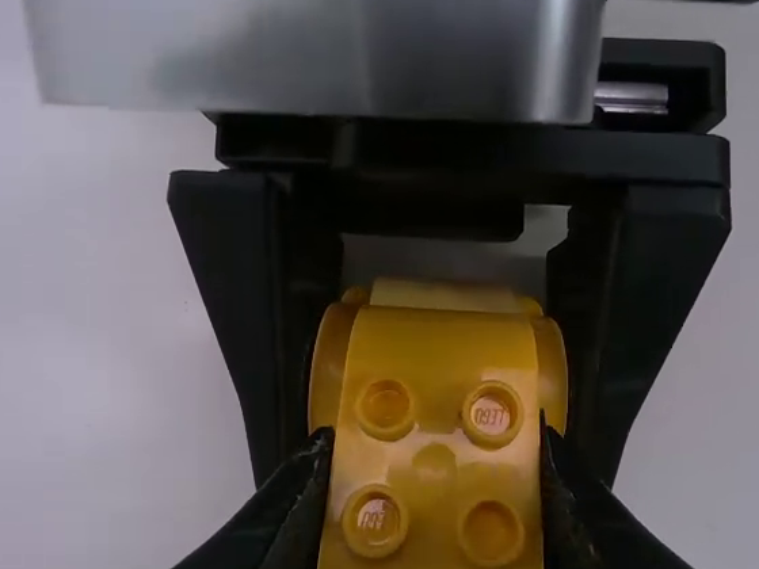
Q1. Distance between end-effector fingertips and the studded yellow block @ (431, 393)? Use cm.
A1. approx. 1.6 centimeters

